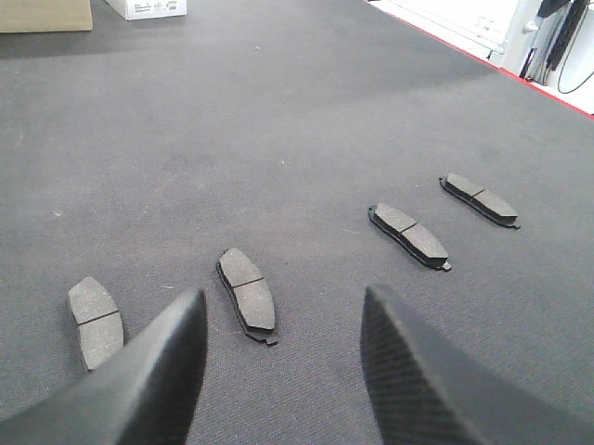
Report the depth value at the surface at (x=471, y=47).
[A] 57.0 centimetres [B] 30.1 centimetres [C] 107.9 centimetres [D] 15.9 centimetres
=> C
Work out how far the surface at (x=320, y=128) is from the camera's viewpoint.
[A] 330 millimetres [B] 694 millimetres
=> B
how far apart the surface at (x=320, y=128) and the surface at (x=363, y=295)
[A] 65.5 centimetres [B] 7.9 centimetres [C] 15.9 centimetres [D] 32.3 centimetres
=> D
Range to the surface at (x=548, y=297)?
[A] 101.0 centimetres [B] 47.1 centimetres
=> B
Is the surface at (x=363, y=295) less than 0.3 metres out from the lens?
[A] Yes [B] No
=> B
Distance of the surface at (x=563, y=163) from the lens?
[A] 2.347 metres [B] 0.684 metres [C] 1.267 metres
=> B
